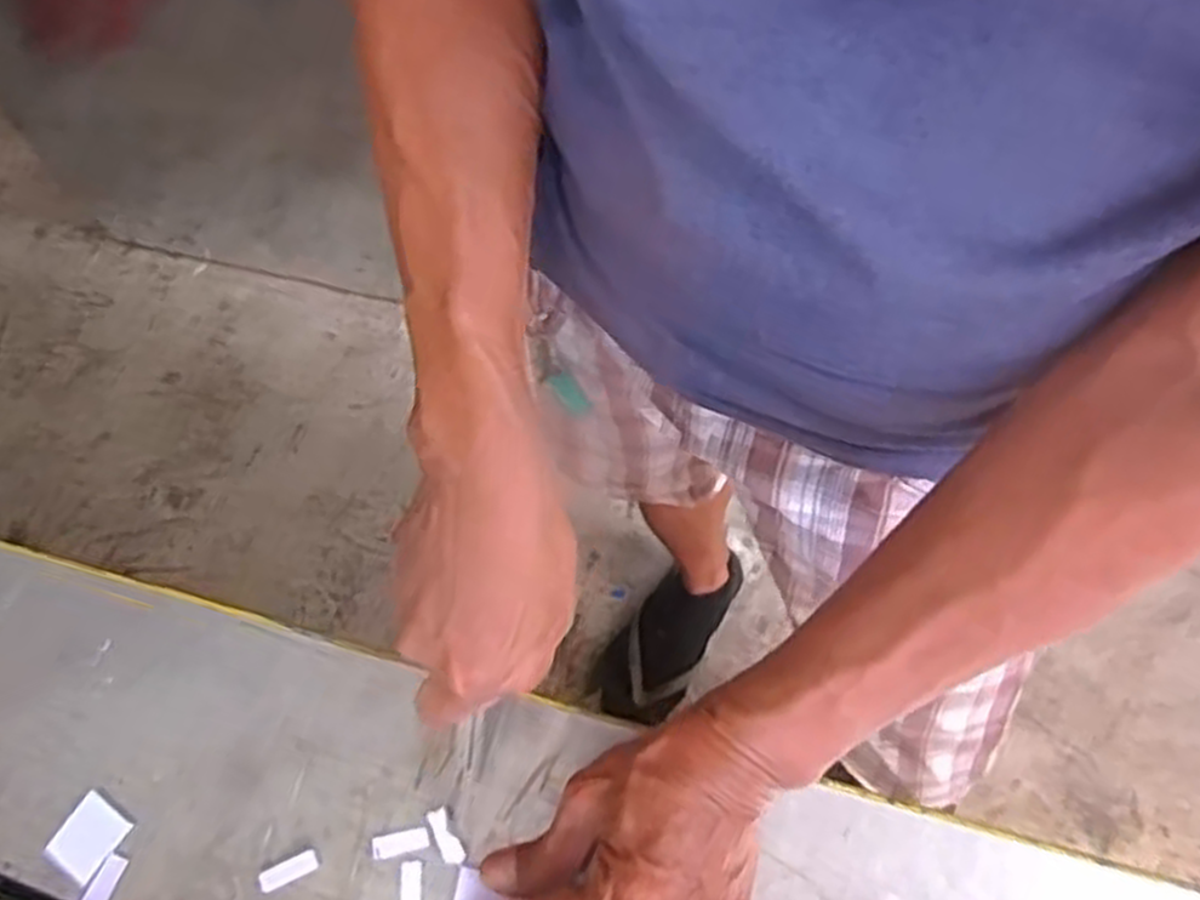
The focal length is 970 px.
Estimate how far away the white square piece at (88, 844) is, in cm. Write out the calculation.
Endpoints: (115, 806), (60, 870)
Real size: about 3.8 cm
Size in pixels = sqrt((115 - 60)^2 + (870 - 806)^2) = 84 px
Depth = focal length * real size / size in pixels = 970 * 3.8 / 84 = 43.9 cm
